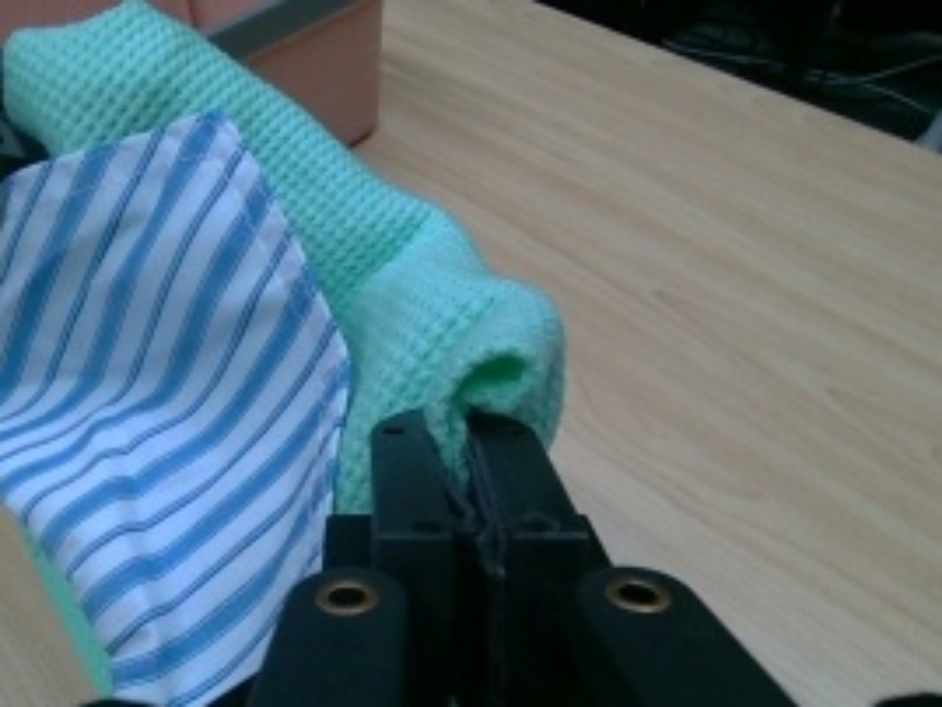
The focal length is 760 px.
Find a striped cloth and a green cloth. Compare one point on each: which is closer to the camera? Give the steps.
Striped cloth: pixel (134, 383), depth ≈ 14.5 cm
Green cloth: pixel (453, 337), depth ≈ 10.6 cm
Compare the depths: 10.6 < 14.5
Closer to the camera: green cloth
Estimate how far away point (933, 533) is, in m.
0.25
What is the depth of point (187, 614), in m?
0.11
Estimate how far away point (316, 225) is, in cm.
13.5
